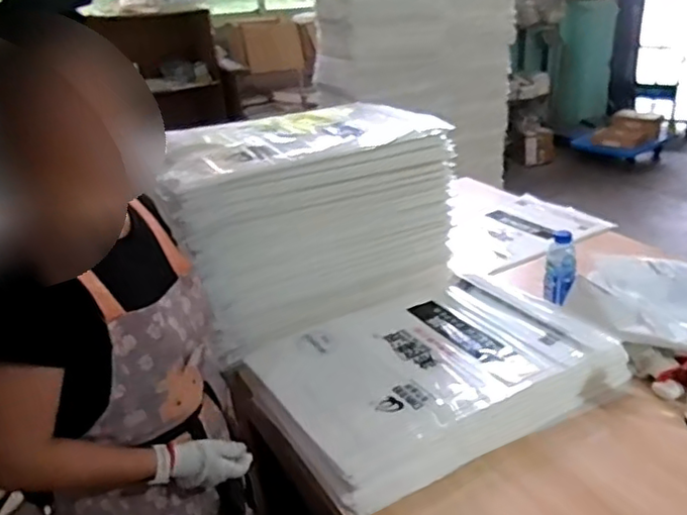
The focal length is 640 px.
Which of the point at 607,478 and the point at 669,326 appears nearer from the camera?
the point at 607,478

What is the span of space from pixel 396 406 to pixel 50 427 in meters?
0.524

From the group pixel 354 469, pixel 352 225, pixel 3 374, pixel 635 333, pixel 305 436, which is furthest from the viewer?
pixel 352 225

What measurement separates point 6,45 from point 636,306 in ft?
3.887

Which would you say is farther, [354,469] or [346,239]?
[346,239]

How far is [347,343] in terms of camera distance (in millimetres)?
1290

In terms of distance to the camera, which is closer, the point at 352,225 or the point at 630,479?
the point at 630,479

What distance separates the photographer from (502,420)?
1.067 meters

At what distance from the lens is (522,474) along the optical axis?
0.999 m

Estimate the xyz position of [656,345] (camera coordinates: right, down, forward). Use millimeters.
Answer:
(613, 173, 1186)

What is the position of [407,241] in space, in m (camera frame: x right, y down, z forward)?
(0.156, -0.036, 1.524)

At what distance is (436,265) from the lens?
5.181 ft

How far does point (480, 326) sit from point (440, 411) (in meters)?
0.279

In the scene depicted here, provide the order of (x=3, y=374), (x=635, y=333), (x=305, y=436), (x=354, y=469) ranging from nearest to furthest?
(x=3, y=374) < (x=354, y=469) < (x=305, y=436) < (x=635, y=333)

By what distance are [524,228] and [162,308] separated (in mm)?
1253

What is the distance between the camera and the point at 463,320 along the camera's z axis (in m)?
1.326

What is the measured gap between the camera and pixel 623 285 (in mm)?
1393

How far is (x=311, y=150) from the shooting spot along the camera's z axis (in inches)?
50.23

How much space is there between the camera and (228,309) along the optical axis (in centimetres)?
133.4

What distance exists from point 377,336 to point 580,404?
0.419 meters

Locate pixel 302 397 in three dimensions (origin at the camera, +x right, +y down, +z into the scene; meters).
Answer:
(-0.072, 0.253, 1.142)

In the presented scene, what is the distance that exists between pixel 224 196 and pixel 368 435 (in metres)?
0.518

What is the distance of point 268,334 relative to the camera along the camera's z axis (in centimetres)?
140.8
